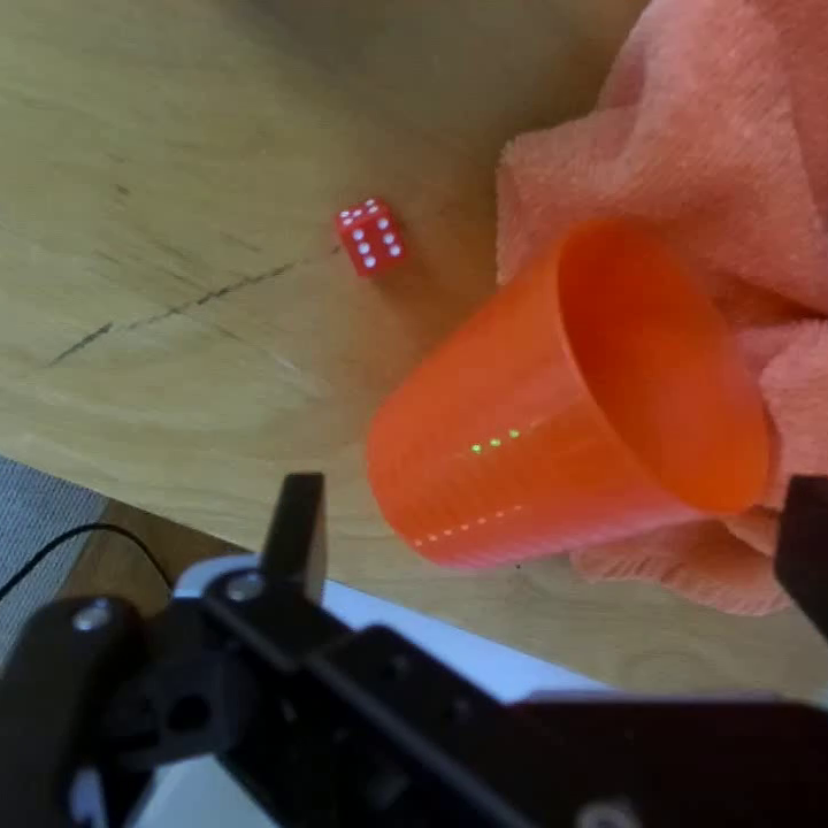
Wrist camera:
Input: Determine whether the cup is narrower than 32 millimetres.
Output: No
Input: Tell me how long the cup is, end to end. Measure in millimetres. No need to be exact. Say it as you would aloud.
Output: One hundred millimetres
